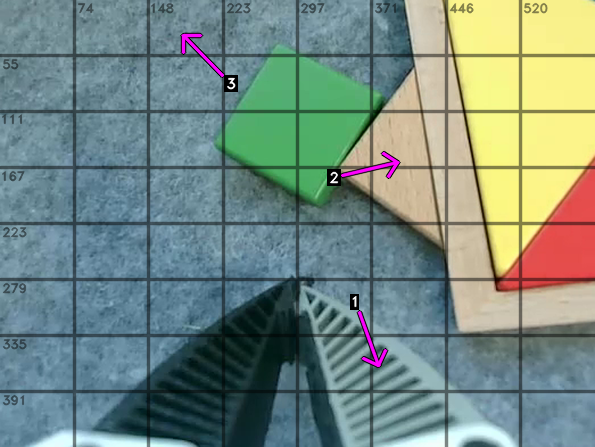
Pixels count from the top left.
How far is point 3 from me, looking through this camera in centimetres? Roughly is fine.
About 17 cm from the camera.
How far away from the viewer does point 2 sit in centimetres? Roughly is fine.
It's about 14 cm away.
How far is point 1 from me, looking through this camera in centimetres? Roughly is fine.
Approximately 10 cm.
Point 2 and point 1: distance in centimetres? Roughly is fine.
approx 6 cm
